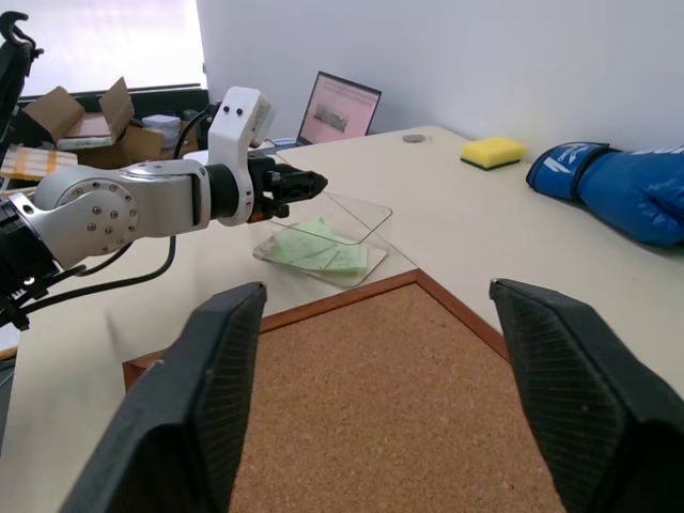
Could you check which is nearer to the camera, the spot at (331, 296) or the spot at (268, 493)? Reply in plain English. The nearer to the camera, of the spot at (331, 296) and the spot at (268, 493), is the spot at (268, 493).
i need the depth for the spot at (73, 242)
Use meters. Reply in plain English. The photo places the spot at (73, 242) at a depth of 0.288 metres.
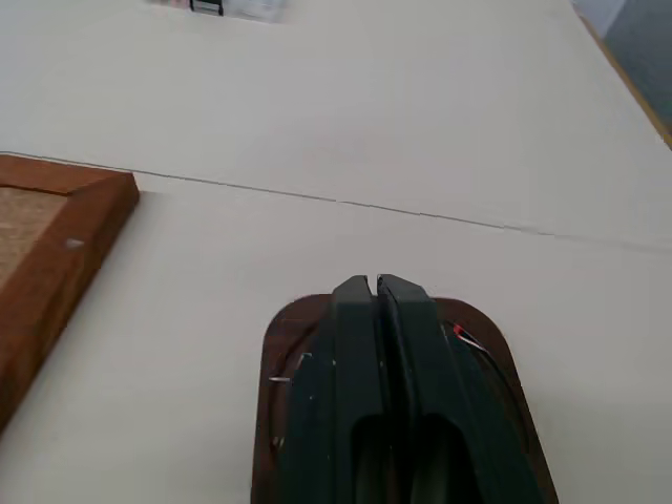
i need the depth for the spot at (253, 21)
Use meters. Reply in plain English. The photo places the spot at (253, 21) at a depth of 0.354 metres.
